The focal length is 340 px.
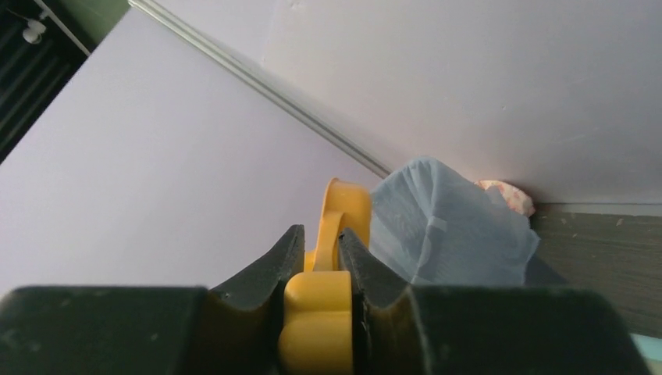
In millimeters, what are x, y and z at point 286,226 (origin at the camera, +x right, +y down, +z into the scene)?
(-104, 92, 883)

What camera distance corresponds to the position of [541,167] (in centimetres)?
53.9

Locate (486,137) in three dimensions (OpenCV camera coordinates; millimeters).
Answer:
(261, -89, 549)

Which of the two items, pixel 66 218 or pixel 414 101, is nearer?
pixel 414 101

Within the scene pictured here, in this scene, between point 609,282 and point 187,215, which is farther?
point 187,215

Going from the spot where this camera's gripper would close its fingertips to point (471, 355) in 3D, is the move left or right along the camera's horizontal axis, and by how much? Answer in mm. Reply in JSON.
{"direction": "right", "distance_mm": 16}

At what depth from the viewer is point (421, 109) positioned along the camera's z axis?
58.7cm

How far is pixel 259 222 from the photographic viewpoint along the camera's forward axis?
865 millimetres

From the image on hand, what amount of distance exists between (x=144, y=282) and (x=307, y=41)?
65.2 cm

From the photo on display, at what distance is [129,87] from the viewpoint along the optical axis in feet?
2.597

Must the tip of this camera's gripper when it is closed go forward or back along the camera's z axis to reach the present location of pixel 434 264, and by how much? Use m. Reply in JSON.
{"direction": "forward", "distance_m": 0.165}

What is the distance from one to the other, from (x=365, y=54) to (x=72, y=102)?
0.679 metres

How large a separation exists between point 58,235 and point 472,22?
35.30 inches

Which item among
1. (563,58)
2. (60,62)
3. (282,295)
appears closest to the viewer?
(282,295)

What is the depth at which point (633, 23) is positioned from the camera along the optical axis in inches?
11.28

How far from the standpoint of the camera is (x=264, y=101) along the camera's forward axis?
2.860 feet

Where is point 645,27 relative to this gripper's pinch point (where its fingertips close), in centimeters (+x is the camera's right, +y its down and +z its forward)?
(27.4, -15.7, 13.5)

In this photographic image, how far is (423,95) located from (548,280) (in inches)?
12.62

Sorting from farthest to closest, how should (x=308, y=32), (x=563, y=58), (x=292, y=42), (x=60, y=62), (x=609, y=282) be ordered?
1. (x=60, y=62)
2. (x=292, y=42)
3. (x=308, y=32)
4. (x=609, y=282)
5. (x=563, y=58)

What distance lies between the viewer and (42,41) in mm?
1973

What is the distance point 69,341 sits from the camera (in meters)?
0.031

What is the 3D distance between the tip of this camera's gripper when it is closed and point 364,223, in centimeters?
5.9

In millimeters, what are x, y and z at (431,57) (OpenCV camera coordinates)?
(143, -183, 459)

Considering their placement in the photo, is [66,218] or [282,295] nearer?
[282,295]

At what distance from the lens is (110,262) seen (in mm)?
774

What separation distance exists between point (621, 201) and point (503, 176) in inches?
7.00

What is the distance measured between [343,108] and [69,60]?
2.274 m
